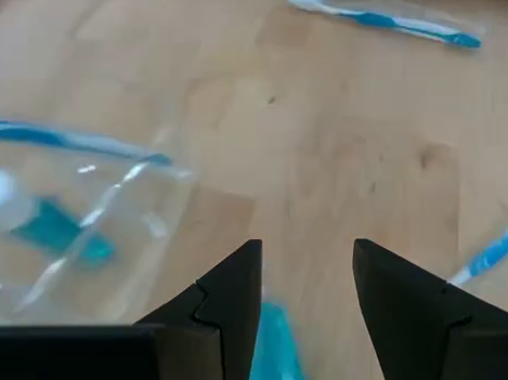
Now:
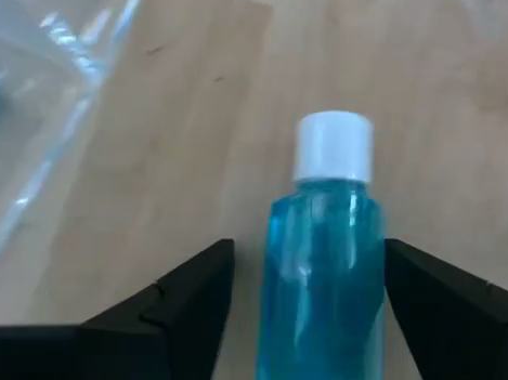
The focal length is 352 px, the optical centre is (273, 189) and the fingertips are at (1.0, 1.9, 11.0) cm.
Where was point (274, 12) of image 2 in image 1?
[256, 203]
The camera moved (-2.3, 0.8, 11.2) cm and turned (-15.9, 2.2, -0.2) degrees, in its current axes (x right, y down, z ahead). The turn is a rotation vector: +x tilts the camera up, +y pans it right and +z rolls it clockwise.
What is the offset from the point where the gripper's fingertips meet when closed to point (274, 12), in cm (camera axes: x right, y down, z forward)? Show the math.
In image 1: (256, 203)
Lens distortion: small
Corrected for the turn = (256, 203) rotated by (15.9, -2.2, 0.2) degrees = (242, 104)
Shift in y = 104 - 12 = 92 px
Pixels from centre = 104 - 189 = -85 px
Depth = (focal length · move down - pixels from centre · move ahead) / shift = (352 · 0.8 - (-85) · 11.2) / 92 = (281.6 - (-952)) / 92 = 1233.6 / 92 = 13.4 cm
Right of the camera = (x - centre x) · depth / focal length = (274 - 273) · 13.4 / 352 = 0.0 cm
Down from the camera = (y - centre y) · depth / focal length = (12 - 189) · 13.4 / 352 = -6.7 cm
From the fingertips = (right, down, depth) - fingertips = (0.0, -6.7, 13.4) - (1.0, 1.9, 11.0) = (-1.0, -8.6, 2.4) cm
Between the fingers? no
